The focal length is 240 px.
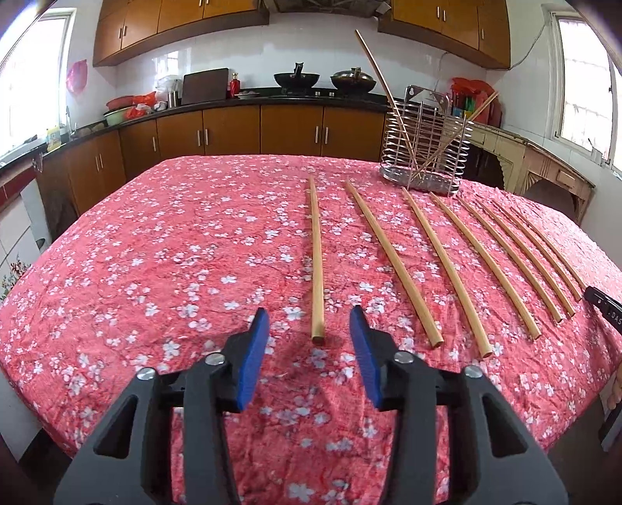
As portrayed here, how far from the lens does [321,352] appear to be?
119 millimetres

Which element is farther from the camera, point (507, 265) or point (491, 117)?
point (491, 117)

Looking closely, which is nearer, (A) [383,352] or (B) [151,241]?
(A) [383,352]

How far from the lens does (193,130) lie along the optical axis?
128.7cm

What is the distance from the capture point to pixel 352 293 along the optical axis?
15.8cm

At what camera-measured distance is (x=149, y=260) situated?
170 millimetres

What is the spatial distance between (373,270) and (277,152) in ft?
4.636

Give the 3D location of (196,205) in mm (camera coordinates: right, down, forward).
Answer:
(-132, -55, 255)

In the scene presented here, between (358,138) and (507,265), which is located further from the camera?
(358,138)

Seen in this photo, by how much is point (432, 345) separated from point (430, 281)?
0.208ft

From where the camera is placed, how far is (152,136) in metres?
1.281

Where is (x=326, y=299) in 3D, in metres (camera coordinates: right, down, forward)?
(0.010, 0.030, 0.153)

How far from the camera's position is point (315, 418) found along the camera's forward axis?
0.089 m

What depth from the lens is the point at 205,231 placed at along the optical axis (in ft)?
0.691

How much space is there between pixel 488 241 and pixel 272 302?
26.0cm

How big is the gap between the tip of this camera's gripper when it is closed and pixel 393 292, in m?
0.065

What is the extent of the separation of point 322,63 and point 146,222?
6.428 ft

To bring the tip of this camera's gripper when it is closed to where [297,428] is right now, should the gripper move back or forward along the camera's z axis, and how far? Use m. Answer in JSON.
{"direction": "back", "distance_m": 0.046}

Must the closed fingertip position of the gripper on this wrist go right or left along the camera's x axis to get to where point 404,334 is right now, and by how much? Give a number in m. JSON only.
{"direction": "right", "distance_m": 0.057}

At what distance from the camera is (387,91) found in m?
0.289

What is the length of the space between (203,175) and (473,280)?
15.29 inches

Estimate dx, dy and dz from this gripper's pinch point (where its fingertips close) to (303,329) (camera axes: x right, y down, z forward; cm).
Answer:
(-0.4, 0.9, 0.1)

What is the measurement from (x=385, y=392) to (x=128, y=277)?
19.1 centimetres

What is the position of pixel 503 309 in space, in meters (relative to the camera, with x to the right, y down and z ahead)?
(0.157, 0.046, 0.144)

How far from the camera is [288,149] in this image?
4.599 feet

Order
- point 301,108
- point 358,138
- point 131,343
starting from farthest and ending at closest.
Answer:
point 358,138
point 301,108
point 131,343

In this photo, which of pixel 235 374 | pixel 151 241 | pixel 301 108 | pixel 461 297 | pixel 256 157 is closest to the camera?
pixel 235 374
